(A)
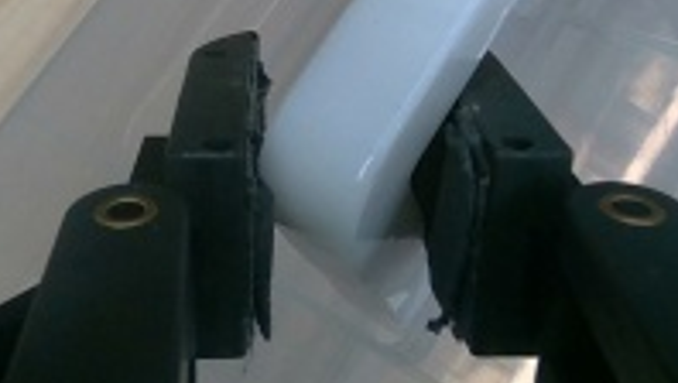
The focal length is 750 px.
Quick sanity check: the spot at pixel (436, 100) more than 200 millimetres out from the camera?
no
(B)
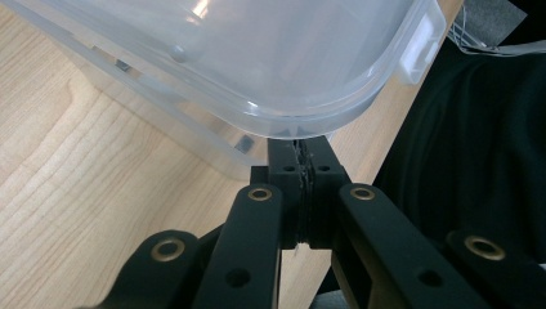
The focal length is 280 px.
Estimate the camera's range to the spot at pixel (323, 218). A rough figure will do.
87 millimetres
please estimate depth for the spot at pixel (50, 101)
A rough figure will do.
210 millimetres
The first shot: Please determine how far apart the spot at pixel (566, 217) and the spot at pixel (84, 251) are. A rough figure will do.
48 millimetres
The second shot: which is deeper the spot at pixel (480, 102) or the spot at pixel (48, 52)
the spot at pixel (480, 102)
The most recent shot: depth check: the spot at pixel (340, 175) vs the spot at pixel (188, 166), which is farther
the spot at pixel (188, 166)
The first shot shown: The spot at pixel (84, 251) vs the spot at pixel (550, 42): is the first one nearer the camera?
yes
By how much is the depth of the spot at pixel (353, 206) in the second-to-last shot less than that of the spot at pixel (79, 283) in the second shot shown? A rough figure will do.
99 millimetres
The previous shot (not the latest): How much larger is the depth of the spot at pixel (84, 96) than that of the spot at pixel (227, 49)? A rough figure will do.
212 millimetres
